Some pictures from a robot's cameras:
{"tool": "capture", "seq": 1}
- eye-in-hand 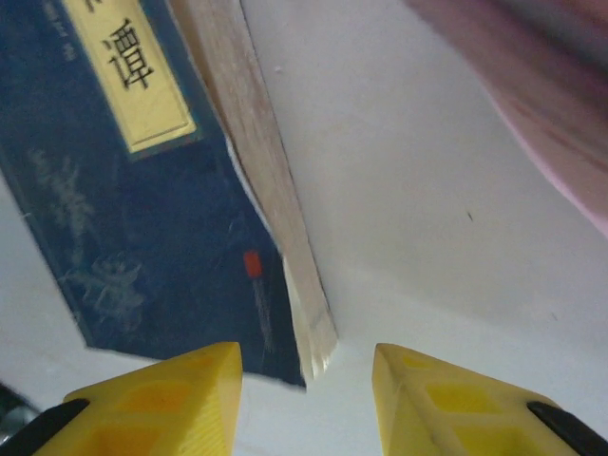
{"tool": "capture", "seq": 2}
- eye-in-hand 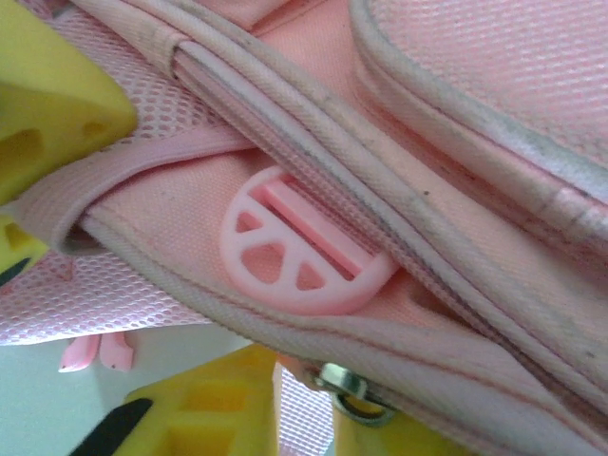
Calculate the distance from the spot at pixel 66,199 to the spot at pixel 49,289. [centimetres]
About 6.1 cm
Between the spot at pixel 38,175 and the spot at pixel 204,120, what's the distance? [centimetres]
About 3.4 cm
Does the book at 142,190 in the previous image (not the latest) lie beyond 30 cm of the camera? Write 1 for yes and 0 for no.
0
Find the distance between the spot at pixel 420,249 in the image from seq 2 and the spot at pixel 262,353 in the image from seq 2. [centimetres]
About 4.2 cm
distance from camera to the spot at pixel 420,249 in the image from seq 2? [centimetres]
About 6.5 cm
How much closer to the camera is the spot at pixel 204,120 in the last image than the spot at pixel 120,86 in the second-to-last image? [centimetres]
2.6 cm
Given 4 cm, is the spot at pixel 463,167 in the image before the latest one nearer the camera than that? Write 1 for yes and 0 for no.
0
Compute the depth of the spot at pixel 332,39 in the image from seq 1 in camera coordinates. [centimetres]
About 9.4 cm
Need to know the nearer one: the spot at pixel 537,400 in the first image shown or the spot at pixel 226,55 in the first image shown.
The spot at pixel 537,400 in the first image shown
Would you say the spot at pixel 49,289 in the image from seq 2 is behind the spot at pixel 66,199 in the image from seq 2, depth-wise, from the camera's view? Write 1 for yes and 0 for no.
1
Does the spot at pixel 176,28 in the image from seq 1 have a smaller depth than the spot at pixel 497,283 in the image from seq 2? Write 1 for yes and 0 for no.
0
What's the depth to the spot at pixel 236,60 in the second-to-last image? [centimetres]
About 10.1 cm
